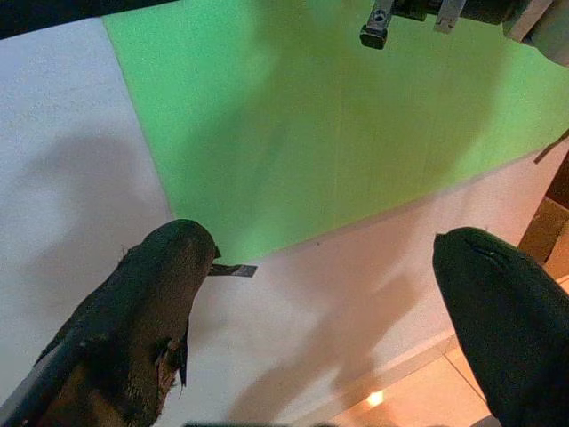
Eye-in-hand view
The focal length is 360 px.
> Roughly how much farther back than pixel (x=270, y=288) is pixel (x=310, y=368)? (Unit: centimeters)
That's about 22.2 cm.
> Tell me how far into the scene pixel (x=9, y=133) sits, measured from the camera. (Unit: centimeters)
Its depth is about 22.5 cm.
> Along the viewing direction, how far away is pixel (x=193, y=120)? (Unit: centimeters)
I'd estimate 27.2 cm.
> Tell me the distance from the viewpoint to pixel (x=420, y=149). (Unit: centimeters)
It's 40.1 cm away.
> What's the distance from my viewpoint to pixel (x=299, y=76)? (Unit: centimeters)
28.6 cm or so.
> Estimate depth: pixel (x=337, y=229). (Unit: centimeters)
Approximately 42.4 cm.
